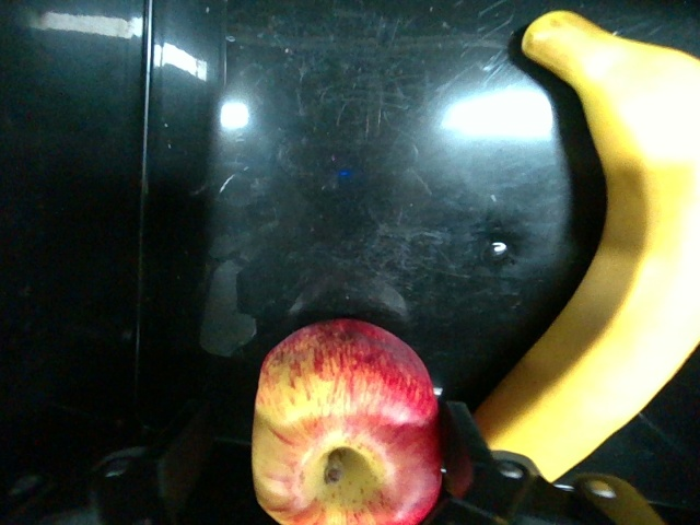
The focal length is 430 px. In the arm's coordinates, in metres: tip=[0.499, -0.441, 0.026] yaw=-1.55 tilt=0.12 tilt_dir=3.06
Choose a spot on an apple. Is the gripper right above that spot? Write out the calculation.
Apple: pixel (347, 421)
Where the gripper would land: (326, 427)
Offset right in the image ~ 0.010 m
Offset up in the image ~ 0.025 m
Image right, in the arm's axes = (cos(yaw), sin(yaw)) = (cos(-1.55), sin(-1.55)) = (0.021, -1.000)
Image up, in the arm's axes = (-sin(yaw), cos(yaw)) = (1.000, 0.021)
Move = offset right * image right + offset up * image up = 0.010 * (0.021, -1.000) + 0.025 * (1.000, 0.021) = (0.025, -0.009) m
New position = tip + move = (0.499, -0.441) + (0.025, -0.009) = (0.524, -0.450) m
Distance to move = sqrt(0.025**2 + (-0.009)**2) = 0.027 m
Lined up (within 0.02 m)? 0.027 >= 0.02, so no
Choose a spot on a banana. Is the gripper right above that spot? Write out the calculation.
Banana: pixel (613, 306)
Where the gripper would land: (326, 427)
Offset right in the image ~ 0.104 m
Offset up in the image ~ 0.048 m
Image right, in the arm's axes = (cos(yaw), sin(yaw)) = (cos(-1.55), sin(-1.55)) = (0.021, -1.000)
Image up, in the arm's axes = (-sin(yaw), cos(yaw)) = (1.000, 0.021)
Move = offset right * image right + offset up * image up = 0.104 * (0.021, -1.000) + 0.048 * (1.000, 0.021) = (0.050, -0.103) m
New position = tip + move = (0.499, -0.441) + (0.050, -0.103) = (0.549, -0.544) m
Distance to move = sqrt(0.050**2 + (-0.103)**2) = 0.114 m
Lined up (within 0.02 m)? 0.114 >= 0.02, so no
